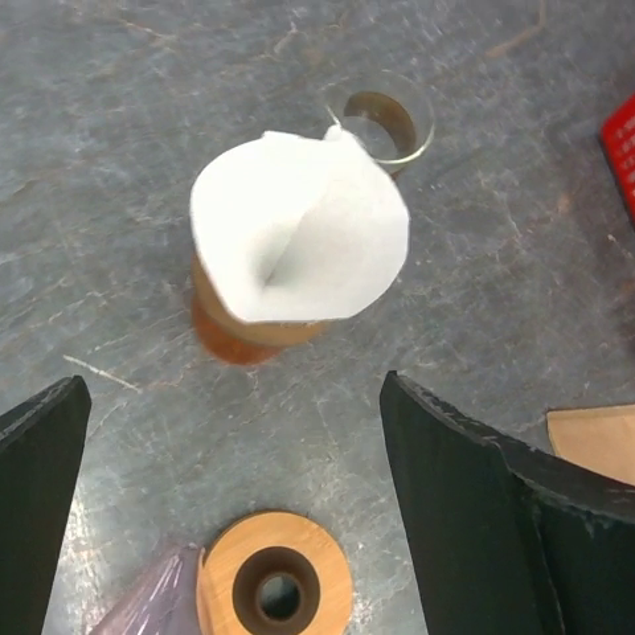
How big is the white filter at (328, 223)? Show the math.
Real size: about 10.8 cm
Endpoints: (193, 234), (408, 217)
Apparent size = sqrt((408 - 193)^2 + (234 - 217)^2) = 216 px
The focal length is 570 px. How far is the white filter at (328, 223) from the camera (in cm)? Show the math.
Depth = focal length * real size / apparent size = 570 * 10.8 / 216 = 28.5 cm
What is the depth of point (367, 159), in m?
0.287
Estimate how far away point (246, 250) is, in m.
0.274
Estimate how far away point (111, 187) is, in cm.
49.5
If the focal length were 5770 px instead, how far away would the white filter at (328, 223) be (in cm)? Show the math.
Depth = focal length * real size / apparent size = 5770 * 10.8 / 216 = 288.5 cm
